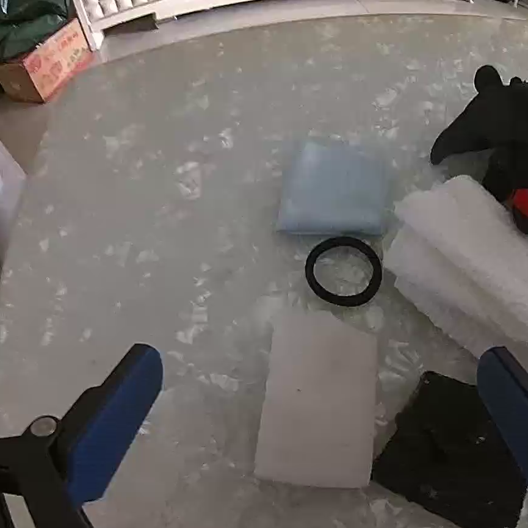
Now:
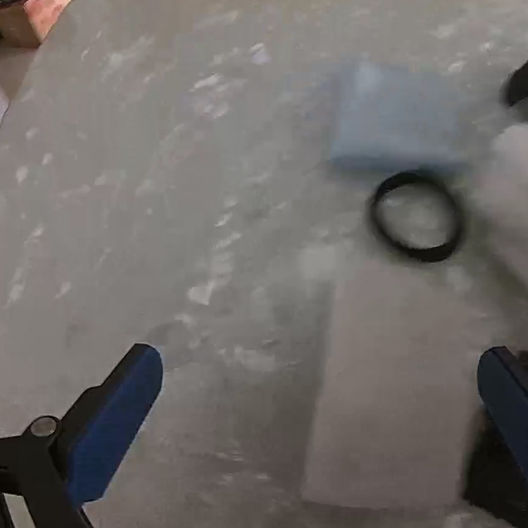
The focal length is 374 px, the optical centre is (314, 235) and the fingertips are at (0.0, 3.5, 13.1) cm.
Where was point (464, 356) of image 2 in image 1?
[374, 377]
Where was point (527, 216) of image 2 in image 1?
[425, 267]
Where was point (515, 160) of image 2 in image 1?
[415, 222]
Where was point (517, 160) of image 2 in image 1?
[416, 222]
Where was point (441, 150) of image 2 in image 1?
[365, 216]
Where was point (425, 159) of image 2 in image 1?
[351, 225]
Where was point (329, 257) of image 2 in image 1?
[278, 306]
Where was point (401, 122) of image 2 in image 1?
[335, 195]
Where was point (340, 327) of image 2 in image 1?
[278, 357]
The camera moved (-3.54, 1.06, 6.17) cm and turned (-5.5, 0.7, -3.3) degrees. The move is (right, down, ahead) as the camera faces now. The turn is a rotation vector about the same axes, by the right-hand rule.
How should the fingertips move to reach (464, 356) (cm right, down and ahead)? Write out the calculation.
In image 1: (374, 377)
Lens distortion: too large to triangulate
Estimated depth ≈ 15.1 cm
Right of the camera ≈ 6.7 cm
Down from the camera ≈ 5.4 cm
Offset = (right, down, depth) - fingertips = (6.7, 5.4, 15.1) - (0.0, 3.5, 13.1) = (6.7, 1.9, 2.0) cm
Between the fingers? no
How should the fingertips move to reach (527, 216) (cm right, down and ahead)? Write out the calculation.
In image 1: (425, 267)
Lens distortion: too large to triangulate
Estimated depth ≈ 15.4 cm
Right of the camera ≈ 10.0 cm
Down from the camera ≈ -0.9 cm
Offset = (right, down, depth) - fingertips = (10.0, -0.9, 15.4) - (0.0, 3.5, 13.1) = (10.0, -4.4, 2.3) cm
Between the fingers? no
